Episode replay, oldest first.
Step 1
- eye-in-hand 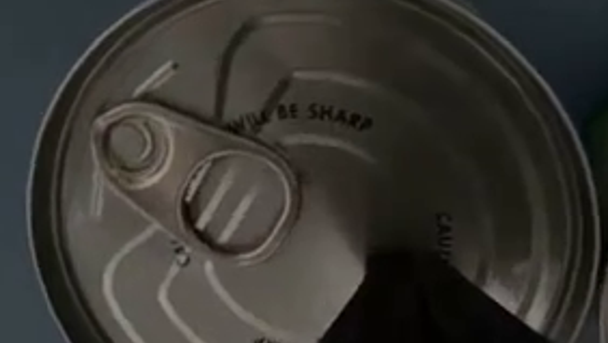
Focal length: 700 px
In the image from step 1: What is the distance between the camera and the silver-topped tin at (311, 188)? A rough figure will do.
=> 11 centimetres
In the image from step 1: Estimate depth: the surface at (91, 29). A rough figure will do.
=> 13 centimetres
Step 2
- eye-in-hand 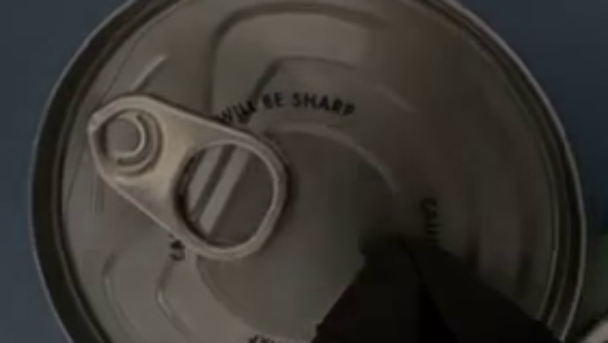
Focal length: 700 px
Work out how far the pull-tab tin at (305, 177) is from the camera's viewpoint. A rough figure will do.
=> 11 centimetres
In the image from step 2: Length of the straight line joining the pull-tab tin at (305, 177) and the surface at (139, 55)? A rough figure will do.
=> 3 centimetres
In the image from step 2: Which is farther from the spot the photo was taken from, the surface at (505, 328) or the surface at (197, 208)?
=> The surface at (197, 208)
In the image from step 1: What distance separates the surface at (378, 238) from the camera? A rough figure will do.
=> 11 centimetres
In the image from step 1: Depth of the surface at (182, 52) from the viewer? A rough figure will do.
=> 11 centimetres
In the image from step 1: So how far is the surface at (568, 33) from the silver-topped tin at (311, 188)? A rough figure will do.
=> 5 centimetres
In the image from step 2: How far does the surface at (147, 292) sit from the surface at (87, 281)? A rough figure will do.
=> 1 centimetre
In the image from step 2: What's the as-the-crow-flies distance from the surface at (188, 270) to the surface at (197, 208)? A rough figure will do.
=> 1 centimetre
